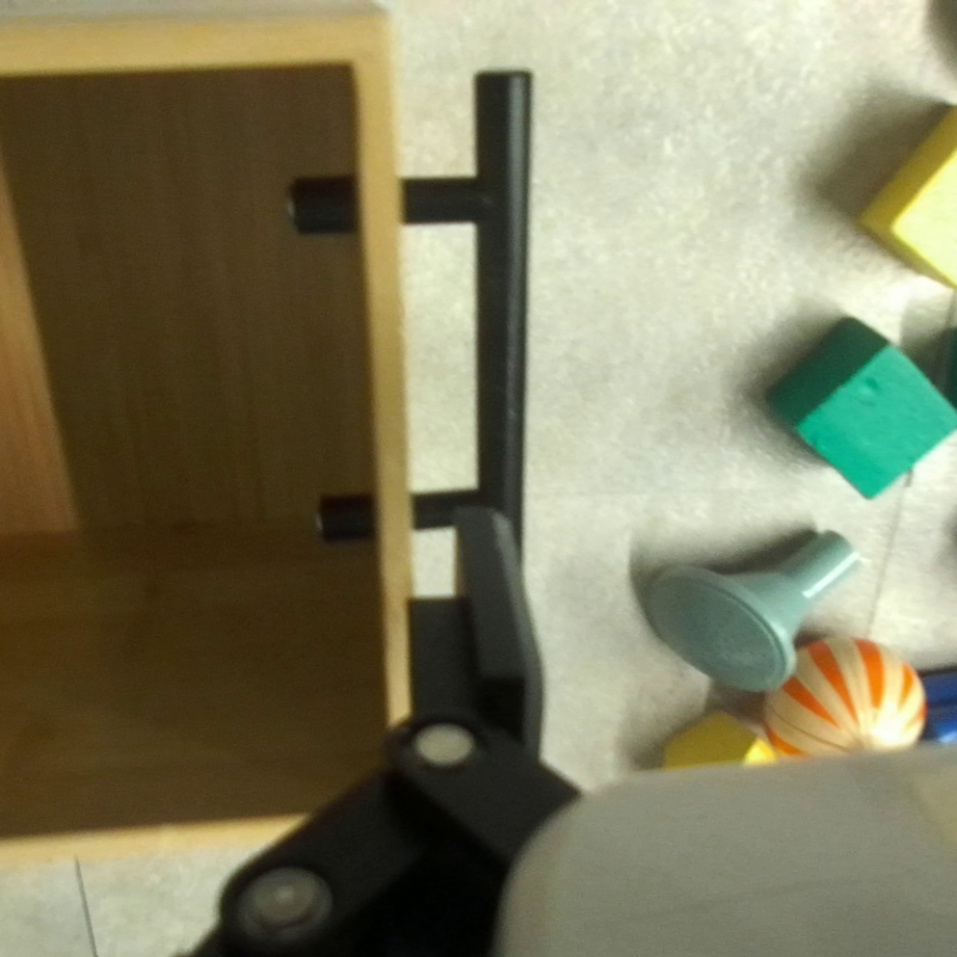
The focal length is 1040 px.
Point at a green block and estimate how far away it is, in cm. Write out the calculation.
Location: (859, 403)
Opposite edges: (811, 354), (915, 462)
Size in the image = √((915 - 811)² + (462 - 354)²) = 150 px
Real size ≈ 4.6 cm
Distance = focal length · real size / size in the image = 1040 · 4.6 / 150 = 31.9 cm
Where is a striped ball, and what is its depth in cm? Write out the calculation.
Location: (846, 706)
Opposite edges: (765, 700), (922, 690)
Size in the image = √((922 - 765)² + (700 - 690)²) = 157 px
Real size ≈ 5.2 cm
Distance = focal length · real size / size in the image = 1040 · 5.2 / 157 = 34.4 cm
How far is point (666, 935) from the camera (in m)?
0.07
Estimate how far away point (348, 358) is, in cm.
29.8
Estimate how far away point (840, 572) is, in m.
0.35
